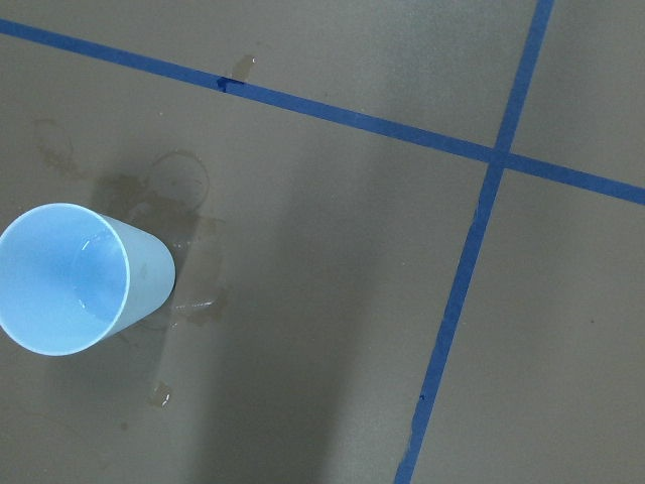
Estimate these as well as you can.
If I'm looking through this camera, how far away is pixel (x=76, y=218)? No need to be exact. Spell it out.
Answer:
Twenty-five centimetres.
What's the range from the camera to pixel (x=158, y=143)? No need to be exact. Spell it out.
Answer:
Thirty-two centimetres.
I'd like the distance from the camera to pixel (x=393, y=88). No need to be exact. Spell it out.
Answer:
Thirty centimetres.
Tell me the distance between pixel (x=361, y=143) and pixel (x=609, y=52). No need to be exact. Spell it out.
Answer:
Sixteen centimetres.
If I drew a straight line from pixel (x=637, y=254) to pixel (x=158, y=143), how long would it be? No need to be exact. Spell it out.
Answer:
Thirty-two centimetres.
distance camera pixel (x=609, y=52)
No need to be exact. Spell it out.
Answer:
Twenty-nine centimetres.
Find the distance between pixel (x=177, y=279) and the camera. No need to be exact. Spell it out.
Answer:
Thirty-one centimetres.
